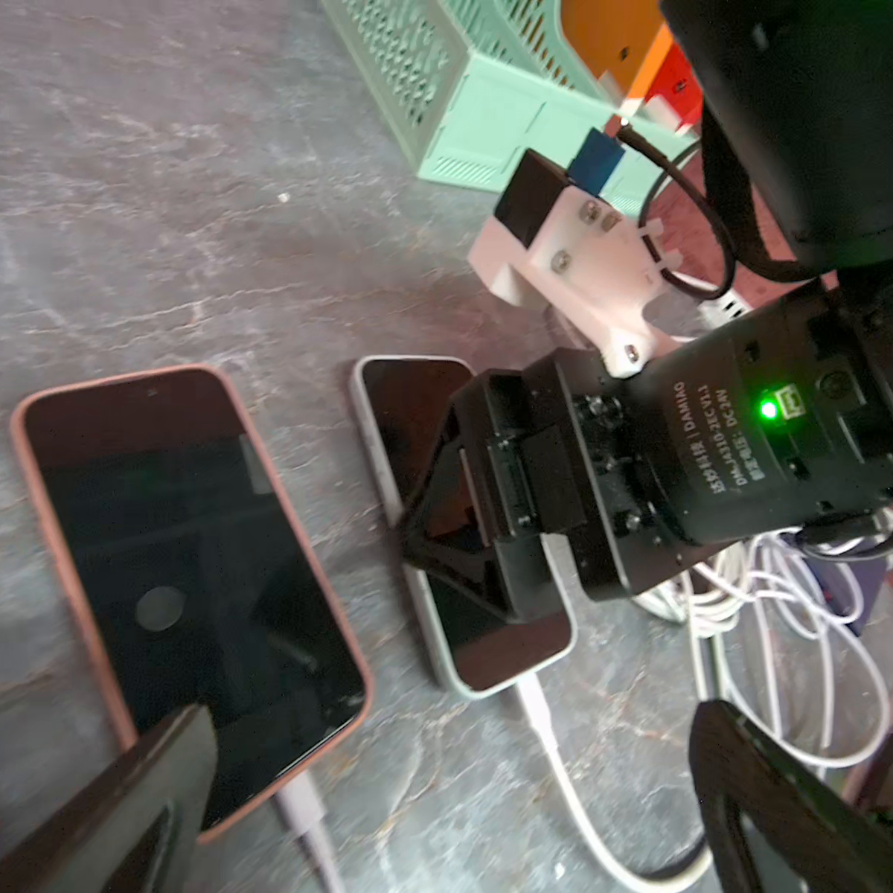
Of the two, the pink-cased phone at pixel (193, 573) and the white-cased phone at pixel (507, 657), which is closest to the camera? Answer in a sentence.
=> When the pink-cased phone at pixel (193, 573) and the white-cased phone at pixel (507, 657) are compared by distance to the camera, the closer is the pink-cased phone.
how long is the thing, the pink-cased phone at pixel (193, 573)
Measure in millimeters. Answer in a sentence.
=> At its longest, the pink-cased phone at pixel (193, 573) measures roughly 153 mm.
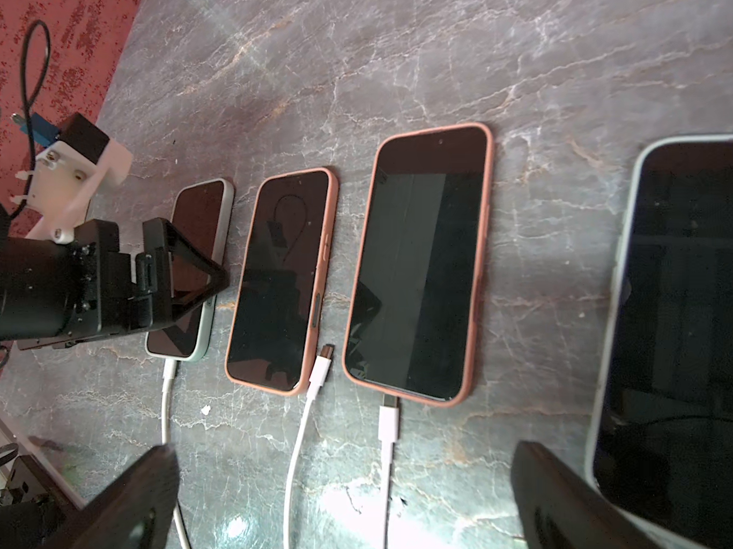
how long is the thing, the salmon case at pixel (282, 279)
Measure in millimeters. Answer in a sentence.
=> At its longest, the salmon case at pixel (282, 279) measures roughly 154 mm.
